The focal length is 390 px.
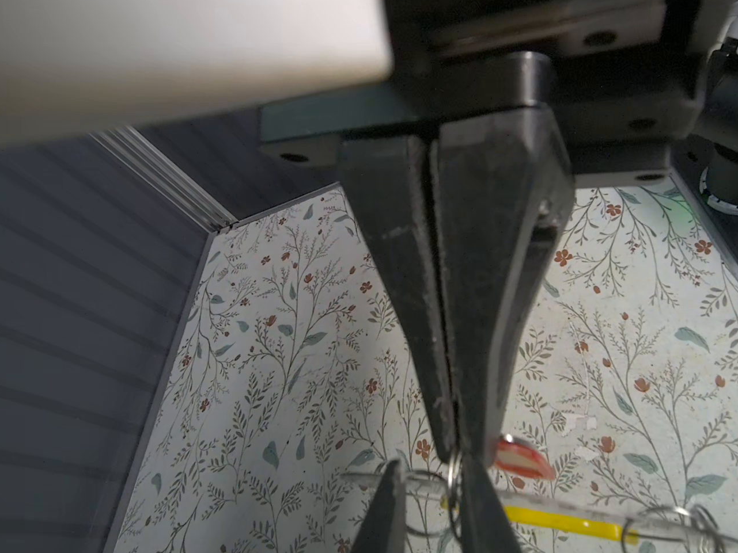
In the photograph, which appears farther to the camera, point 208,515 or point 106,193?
point 106,193

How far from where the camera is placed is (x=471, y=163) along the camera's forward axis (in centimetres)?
7.2

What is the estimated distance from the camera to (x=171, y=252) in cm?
73.9

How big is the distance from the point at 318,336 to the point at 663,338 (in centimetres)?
38.6

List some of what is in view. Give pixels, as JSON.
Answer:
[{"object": "close white housing", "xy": [117, 3]}, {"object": "glossy orange-red key tag", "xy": [523, 458]}]

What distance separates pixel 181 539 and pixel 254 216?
461 mm

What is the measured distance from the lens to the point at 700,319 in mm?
304

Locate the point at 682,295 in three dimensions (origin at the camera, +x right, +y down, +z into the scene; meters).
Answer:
(0.292, 0.017, 0.320)

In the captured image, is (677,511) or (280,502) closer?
(677,511)

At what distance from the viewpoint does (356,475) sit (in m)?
0.403

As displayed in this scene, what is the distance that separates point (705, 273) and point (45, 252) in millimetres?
766

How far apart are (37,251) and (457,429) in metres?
0.642

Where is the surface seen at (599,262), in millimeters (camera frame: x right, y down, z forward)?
(243, -14, 375)

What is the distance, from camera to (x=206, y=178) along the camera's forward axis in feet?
2.507

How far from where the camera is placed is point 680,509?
0.258 metres

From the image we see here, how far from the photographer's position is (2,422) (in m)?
0.497

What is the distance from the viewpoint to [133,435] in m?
0.612

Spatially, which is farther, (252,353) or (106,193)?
(106,193)
